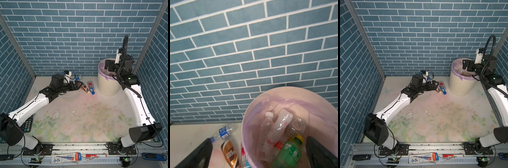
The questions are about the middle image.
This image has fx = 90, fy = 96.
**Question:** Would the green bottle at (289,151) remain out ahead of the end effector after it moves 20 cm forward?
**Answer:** No

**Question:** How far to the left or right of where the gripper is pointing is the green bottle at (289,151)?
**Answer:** Maybe 10.8 cm right.

